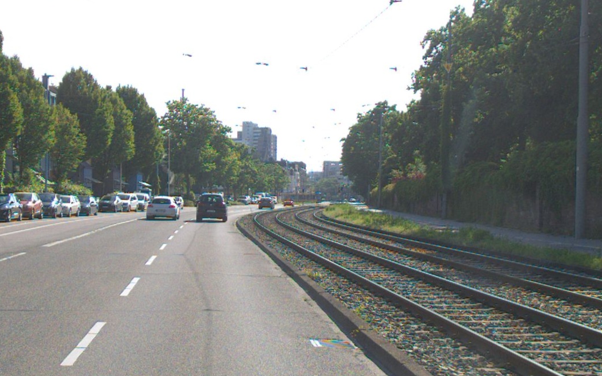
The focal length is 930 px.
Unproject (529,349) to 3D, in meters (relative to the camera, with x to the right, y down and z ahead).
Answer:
(2.53, 1.71, 10.53)

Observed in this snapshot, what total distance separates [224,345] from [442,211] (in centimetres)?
5224

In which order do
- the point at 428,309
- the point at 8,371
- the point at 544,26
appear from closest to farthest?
1. the point at 8,371
2. the point at 428,309
3. the point at 544,26

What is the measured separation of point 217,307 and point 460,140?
62167 mm

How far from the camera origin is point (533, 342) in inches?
432

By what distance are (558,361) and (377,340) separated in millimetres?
1868

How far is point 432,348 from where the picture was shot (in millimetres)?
10132

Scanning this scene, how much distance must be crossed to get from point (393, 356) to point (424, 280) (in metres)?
9.91

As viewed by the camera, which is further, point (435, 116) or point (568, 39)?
point (435, 116)

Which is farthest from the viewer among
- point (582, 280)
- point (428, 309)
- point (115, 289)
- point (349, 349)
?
point (582, 280)

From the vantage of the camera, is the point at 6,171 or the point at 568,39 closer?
the point at 568,39

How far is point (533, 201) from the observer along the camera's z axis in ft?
130

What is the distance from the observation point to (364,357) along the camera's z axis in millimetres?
9396

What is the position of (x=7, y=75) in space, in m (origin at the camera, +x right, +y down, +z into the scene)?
(-18.69, -6.83, 57.88)

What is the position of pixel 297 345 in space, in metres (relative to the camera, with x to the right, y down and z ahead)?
(-0.04, 1.60, 9.91)

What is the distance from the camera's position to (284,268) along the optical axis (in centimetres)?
2065

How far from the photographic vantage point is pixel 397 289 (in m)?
17.1

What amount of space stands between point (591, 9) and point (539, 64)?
6.27 m

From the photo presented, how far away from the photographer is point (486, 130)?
62.7 m

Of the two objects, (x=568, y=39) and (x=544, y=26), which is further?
(x=544, y=26)

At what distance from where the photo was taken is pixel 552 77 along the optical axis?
130 ft

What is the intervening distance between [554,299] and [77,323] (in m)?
8.20

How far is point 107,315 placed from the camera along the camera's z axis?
11.9 metres
